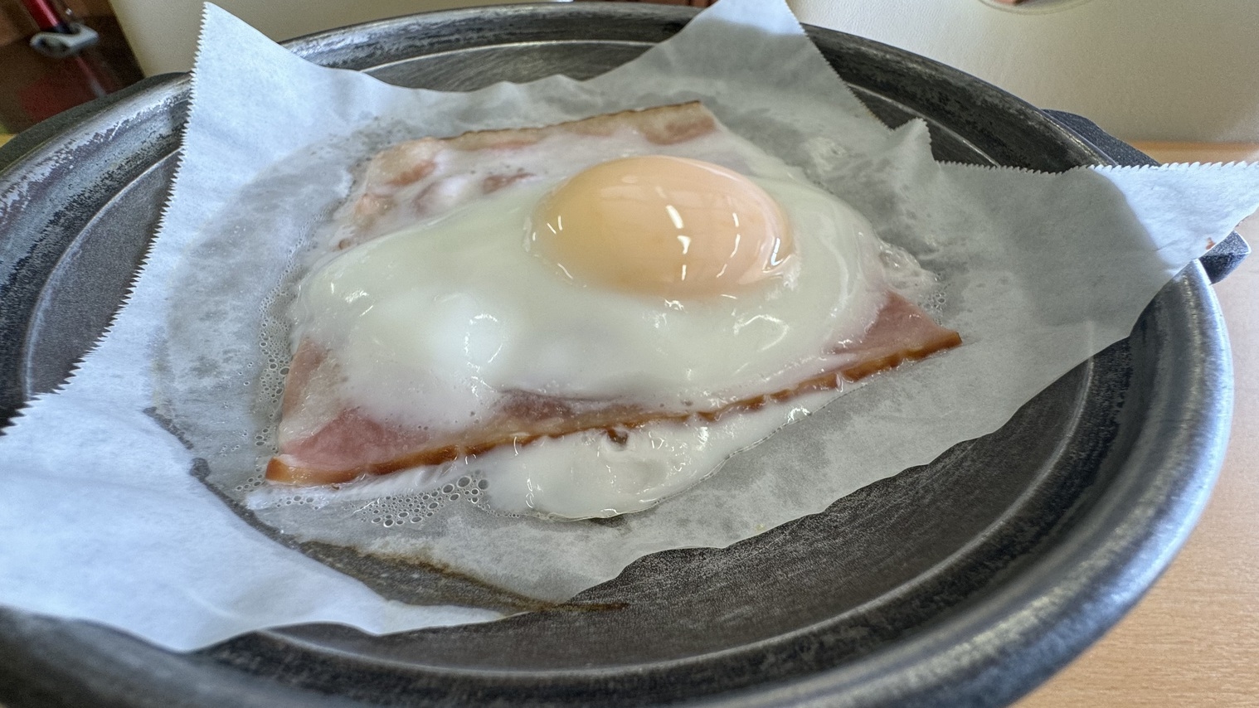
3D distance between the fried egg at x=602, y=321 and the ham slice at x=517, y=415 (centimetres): 2
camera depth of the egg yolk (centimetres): 14
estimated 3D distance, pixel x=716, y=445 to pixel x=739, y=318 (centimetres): 2
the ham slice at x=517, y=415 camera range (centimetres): 13
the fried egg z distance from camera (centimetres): 13
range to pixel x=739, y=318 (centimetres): 14
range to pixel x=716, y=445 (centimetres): 13
